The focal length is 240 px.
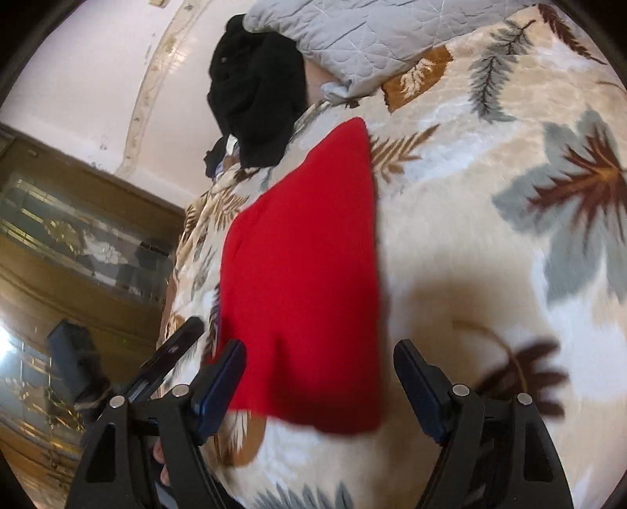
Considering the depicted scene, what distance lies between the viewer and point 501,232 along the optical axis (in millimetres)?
117

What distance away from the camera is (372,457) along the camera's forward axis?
0.383ft

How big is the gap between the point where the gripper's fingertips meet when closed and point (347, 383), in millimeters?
39

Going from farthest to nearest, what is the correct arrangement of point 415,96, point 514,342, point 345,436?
point 415,96
point 345,436
point 514,342

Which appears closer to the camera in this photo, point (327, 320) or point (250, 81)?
point (327, 320)

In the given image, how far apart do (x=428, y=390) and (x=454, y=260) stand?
9.4cm

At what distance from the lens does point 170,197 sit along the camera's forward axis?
113.3 cm

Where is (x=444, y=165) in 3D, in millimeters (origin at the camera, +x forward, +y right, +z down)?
(162, 104, -90)

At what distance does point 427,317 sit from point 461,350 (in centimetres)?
3.1

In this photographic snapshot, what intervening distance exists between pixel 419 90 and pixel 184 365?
0.593 meters

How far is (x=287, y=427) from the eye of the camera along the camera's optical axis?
0.175 m

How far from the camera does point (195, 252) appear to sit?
0.649 meters

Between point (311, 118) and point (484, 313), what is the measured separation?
1.505 feet

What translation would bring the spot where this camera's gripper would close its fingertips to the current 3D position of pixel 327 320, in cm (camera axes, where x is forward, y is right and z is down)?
(3.5, 0.6, -0.6)

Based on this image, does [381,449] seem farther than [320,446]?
No

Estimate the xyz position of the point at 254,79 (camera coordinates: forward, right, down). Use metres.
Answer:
(0.381, -0.138, -0.428)

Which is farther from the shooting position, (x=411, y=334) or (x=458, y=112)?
(x=458, y=112)

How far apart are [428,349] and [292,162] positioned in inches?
14.44

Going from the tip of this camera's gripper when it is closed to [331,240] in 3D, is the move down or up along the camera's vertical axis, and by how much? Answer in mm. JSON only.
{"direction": "up", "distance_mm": 64}

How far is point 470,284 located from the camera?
123 mm

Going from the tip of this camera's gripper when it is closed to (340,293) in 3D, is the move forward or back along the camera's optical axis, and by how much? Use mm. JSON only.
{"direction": "forward", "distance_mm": 37}

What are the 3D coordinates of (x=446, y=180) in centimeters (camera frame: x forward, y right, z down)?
(15.9, 10.0, -7.5)

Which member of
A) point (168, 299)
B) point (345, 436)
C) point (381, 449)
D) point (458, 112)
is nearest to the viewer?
point (381, 449)

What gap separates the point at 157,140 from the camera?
832 mm

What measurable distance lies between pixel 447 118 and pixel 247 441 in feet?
1.264

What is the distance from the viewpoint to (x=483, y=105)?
145mm

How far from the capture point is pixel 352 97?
29.3 cm
